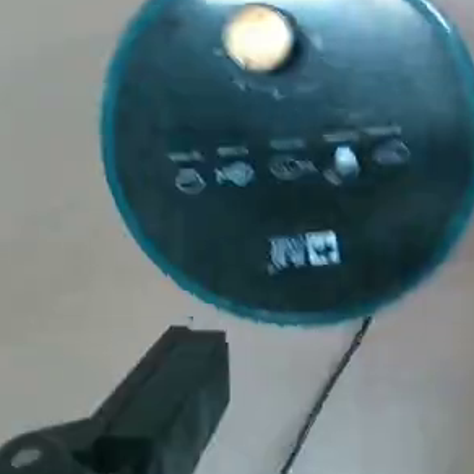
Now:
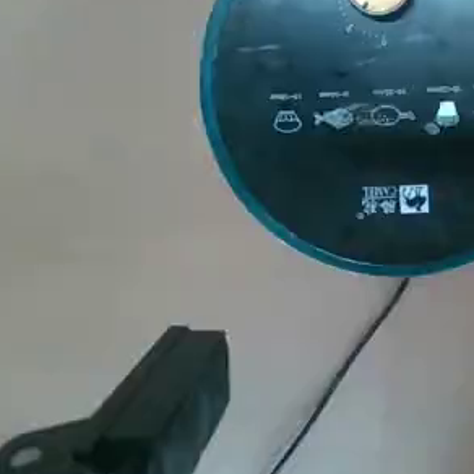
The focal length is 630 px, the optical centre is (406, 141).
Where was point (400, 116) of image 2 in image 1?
[299, 166]
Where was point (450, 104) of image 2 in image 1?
[347, 150]
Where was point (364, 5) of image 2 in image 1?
[247, 62]
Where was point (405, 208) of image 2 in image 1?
[314, 259]
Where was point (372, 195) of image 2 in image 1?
[280, 248]
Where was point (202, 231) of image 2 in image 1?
[163, 282]
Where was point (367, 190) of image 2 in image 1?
[275, 243]
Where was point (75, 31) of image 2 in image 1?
[22, 94]
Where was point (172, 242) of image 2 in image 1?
[135, 295]
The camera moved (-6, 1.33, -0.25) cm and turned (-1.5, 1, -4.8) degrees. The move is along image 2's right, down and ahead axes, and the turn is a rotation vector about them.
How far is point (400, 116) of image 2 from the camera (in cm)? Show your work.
Same point in image 1: (299, 166)
Lens distortion: small
Corrected for the turn = (299, 166) rotated by (1.5, -1, 4.8) degrees = (287, 140)
Disparity in x = 287 − 400 = -113 px
Pixels from centre = 287 − 406 = -119 px
Depth = (focal length × move right − pixels from centre × move ahead) / disparity = (630 × (-6) − (-119) × (-0.25)) / (-113) = (-3780 − 29.75) / (-113) = -3809.75 / (-113) = 33.7 cm
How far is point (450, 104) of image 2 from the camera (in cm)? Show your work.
Same point in image 1: (347, 150)
Lens distortion: small
Corrected for the turn = (347, 150) rotated by (1.5, -1, 4.8) degrees = (336, 128)
Disparity in x = 336 − 450 = -114 px
Pixels from centre = 336 − 406 = -70 px
Depth = (focal length × move right − pixels from centre × move ahead) / disparity = (630 × (-6) − (-70) × (-0.25)) / (-114) = (-3780 − 17.5) / (-114) = -3797.5 / (-114) = 33.3 cm
